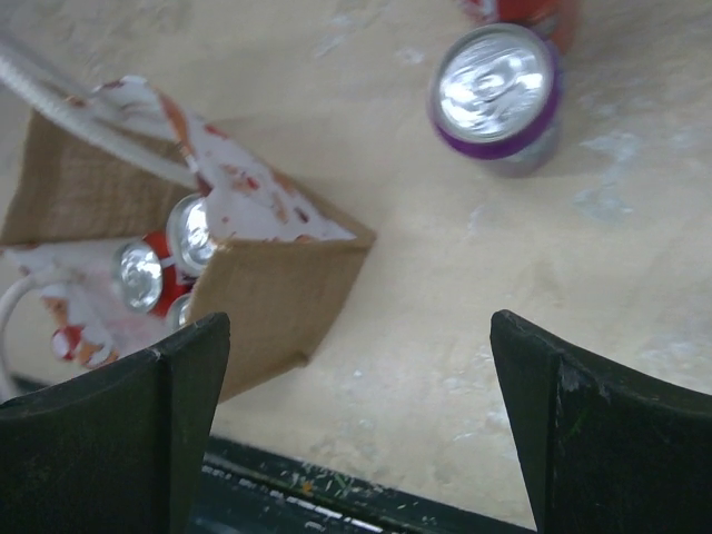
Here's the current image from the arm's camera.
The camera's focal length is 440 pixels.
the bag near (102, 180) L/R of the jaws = left
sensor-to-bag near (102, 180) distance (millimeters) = 355
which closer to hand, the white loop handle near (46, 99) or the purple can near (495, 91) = purple can
